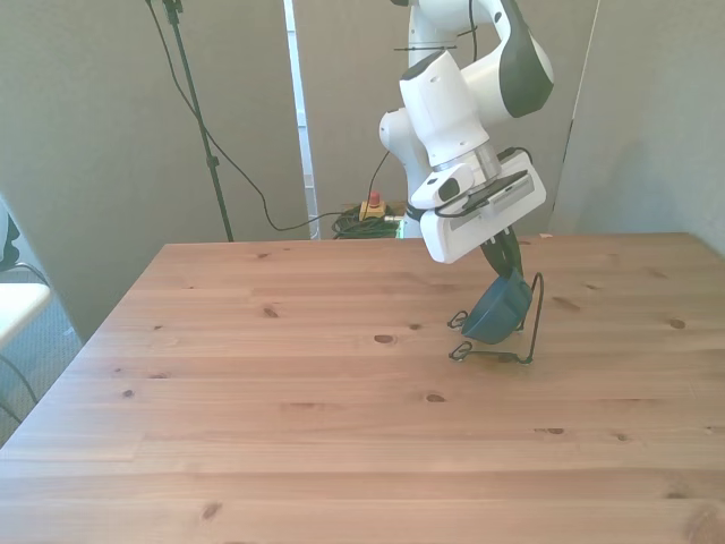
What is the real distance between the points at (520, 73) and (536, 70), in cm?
2.1
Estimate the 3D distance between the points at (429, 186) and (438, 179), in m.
0.015
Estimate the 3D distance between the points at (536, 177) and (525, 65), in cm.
15.4
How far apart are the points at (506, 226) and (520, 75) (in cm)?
19.9
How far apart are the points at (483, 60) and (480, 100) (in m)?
0.056
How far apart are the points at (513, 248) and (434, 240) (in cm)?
13.4
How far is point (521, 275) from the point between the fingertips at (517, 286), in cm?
2.0
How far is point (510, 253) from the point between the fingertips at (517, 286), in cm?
5.7
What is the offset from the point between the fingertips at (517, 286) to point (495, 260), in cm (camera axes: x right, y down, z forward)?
-4.0, -3.9, -2.4
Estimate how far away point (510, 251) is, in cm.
64.8
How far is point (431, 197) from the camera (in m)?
0.579
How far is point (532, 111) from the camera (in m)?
0.607
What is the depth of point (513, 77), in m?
0.575
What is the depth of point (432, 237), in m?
0.600
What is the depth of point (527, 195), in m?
0.641
